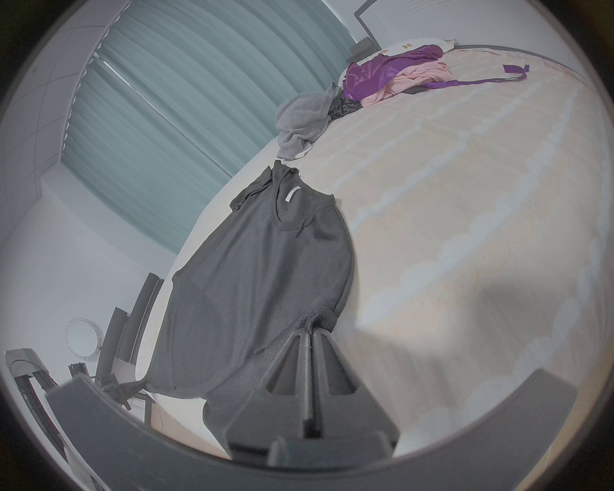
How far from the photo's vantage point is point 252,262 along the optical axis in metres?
0.219

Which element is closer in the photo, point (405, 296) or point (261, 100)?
point (405, 296)

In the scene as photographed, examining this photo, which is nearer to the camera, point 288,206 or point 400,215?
point 400,215

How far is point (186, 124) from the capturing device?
1.090m

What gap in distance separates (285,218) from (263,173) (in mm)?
243

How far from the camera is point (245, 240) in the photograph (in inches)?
10.82

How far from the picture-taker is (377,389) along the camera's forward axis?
0.069 metres

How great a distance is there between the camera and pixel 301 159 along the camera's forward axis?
0.348 m

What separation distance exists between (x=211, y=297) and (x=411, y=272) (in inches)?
10.59

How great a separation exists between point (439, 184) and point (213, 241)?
1.524ft

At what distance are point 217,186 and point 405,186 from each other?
1.866 meters

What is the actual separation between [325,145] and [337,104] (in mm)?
204

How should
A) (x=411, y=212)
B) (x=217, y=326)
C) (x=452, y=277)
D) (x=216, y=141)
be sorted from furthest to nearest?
(x=216, y=141)
(x=217, y=326)
(x=411, y=212)
(x=452, y=277)

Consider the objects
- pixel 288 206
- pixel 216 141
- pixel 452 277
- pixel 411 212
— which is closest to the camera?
pixel 452 277

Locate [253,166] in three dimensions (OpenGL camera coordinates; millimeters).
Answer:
(-279, 412, -799)

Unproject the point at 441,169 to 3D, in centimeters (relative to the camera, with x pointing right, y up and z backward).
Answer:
(12.2, 6.7, -11.5)

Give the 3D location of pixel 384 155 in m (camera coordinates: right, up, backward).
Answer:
(0.095, 0.110, -0.177)

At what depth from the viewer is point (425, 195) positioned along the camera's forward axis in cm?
11.5

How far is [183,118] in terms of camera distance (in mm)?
1044

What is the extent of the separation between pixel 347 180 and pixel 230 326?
0.737 feet

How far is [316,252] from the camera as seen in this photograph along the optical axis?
0.516 ft

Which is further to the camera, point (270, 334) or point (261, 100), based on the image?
point (261, 100)

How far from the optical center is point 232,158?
4.613 ft
